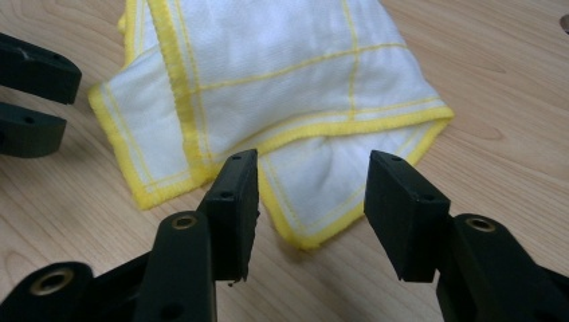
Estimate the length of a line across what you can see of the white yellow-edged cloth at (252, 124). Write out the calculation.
Real span: about 19.6 cm
Edges: (102, 124), (446, 124)
Apparent span = 446 - 102 = 344 px
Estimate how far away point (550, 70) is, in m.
0.214
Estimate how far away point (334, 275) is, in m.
0.134
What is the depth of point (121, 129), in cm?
15.8
